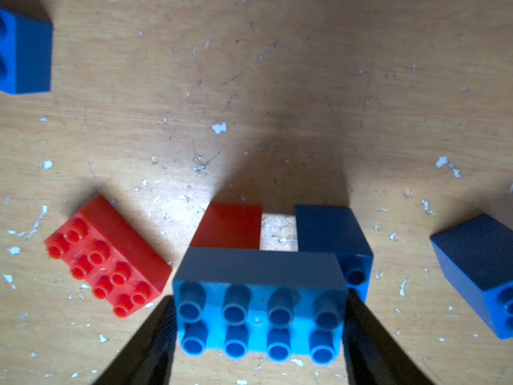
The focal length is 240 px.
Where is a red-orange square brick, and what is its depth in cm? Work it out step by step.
Pixel: (108, 256)
Edge pixels: (70, 219), (148, 301)
Apparent span = √((148 − 70)² + (301 − 219)²) = 113 px
Physical span ≈ 6.0 cm
Depth = focal length × physical span ÷ apparent span = 240 × 6.0 ÷ 113 = 12.7 cm
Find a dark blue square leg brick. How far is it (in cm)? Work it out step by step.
Pixel: (329, 230)
Edge pixels: (295, 206), (371, 266)
Apparent span = √((371 − 295)² + (266 − 206)²) = 97 px
Physical span ≈ 4.7 cm
Depth = focal length × physical span ÷ apparent span = 240 × 4.7 ÷ 97 = 11.6 cm
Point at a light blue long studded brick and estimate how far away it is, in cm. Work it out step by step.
Pixel: (259, 301)
Edge pixels: (175, 301), (345, 309)
Apparent span = √((345 − 175)² + (309 − 301)²) = 170 px
Physical span ≈ 5.5 cm
Depth = focal length × physical span ÷ apparent span = 240 × 5.5 ÷ 170 = 7.8 cm
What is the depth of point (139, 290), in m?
0.137
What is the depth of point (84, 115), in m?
0.128
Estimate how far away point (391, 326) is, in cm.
16.5
